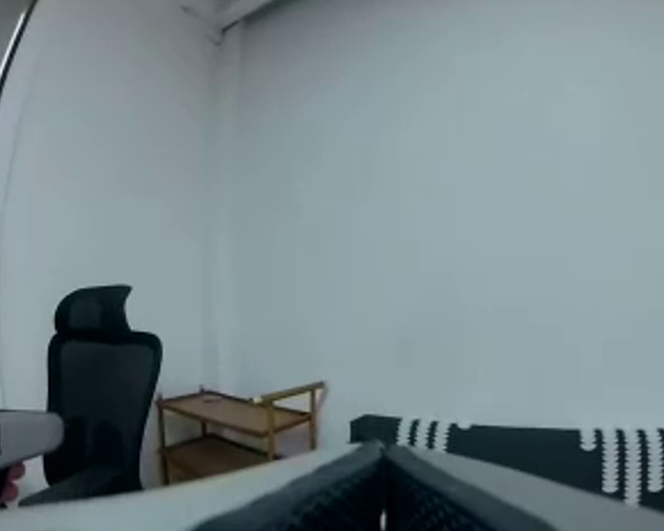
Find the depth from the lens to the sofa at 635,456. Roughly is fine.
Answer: 0.65 m
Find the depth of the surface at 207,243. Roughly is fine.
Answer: 1.79 m
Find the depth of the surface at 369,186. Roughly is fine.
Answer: 1.33 m
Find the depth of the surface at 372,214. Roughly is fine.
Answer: 1.31 m
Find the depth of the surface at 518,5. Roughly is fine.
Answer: 1.08 m
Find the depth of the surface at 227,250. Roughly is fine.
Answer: 1.73 m
